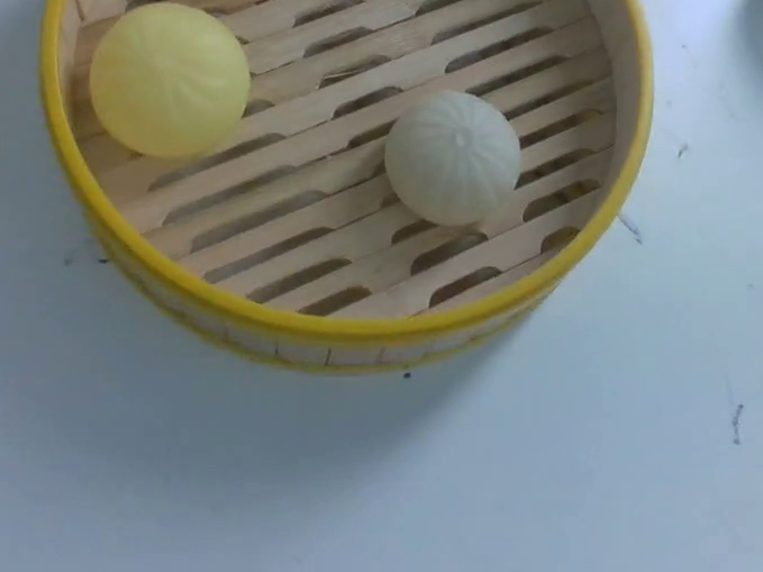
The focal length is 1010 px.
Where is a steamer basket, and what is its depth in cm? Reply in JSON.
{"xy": [333, 328], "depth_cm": 33.0}
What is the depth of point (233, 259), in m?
0.37
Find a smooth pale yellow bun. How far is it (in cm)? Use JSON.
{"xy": [166, 81], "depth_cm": 35.1}
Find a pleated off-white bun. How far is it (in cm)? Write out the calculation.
Position in the image: (453, 155)
Opposite edges: (384, 158), (520, 158)
Apparent span = 520 - 384 = 136 px
Actual span ≈ 5.1 cm
Depth = focal length * actual span / apparent span = 1010 * 5.1 / 136 = 37.9 cm
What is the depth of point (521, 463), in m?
0.40
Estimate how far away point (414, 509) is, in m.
0.38
